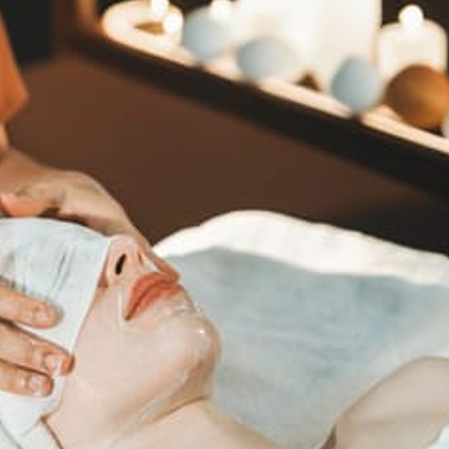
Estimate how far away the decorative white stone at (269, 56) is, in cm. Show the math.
Opposite edges: (235, 59), (301, 61)
Real size ≈ 13.3 cm
Size in pixels = √((301 - 235)² + (61 - 59)²) = 66 px
Focal length ≈ 1400 px
Distance = focal length · real size / size in pixels = 1400 · 13.3 / 66 = 282.1 cm
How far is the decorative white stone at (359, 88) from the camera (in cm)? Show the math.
Opposite edges: (337, 69), (379, 100)
Real size ≈ 9.6 cm
Size in pixels = √((379 - 337)² + (100 - 69)²) = 52 px
Distance = focal length · real size / size in pixels = 1400 · 9.6 / 52 = 258.5 cm
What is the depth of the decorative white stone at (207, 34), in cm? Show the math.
Opposite edges: (207, 6), (207, 62)
Real size ≈ 11.5 cm
Size in pixels = 62 - 6 = 56 px
Distance = focal length · real size / size in pixels = 1400 · 11.5 / 56 = 287.5 cm
